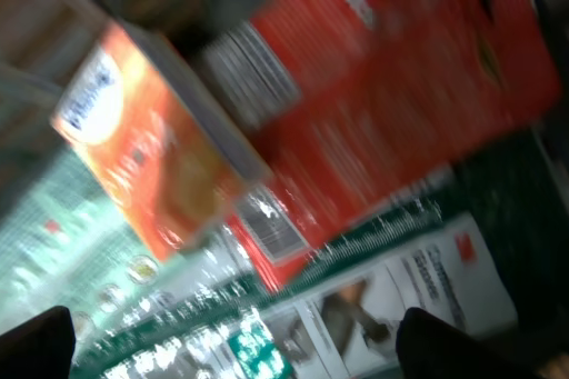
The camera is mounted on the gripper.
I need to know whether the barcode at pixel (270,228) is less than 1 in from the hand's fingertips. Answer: Nope.
